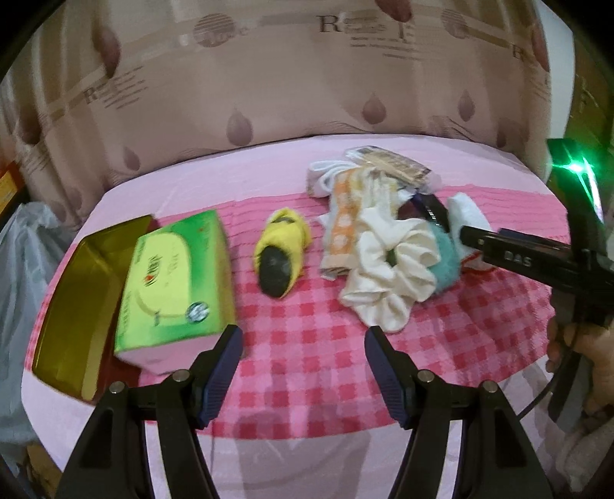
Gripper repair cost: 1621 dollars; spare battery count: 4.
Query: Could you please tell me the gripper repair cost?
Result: The gripper repair cost is 1621 dollars.
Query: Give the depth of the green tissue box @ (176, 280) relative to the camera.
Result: It's 15.8 cm away.
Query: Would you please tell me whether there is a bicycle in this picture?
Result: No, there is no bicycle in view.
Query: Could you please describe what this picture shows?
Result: Two dark gripper jaws reach toward a covered table holding a gold-coloured tray, a green box, a yellow and black item and a pile of fabric items, while a hand holds another black device on the right.
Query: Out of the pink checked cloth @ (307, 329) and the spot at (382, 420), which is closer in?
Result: The spot at (382, 420), by the look of it.
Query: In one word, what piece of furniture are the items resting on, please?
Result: Table
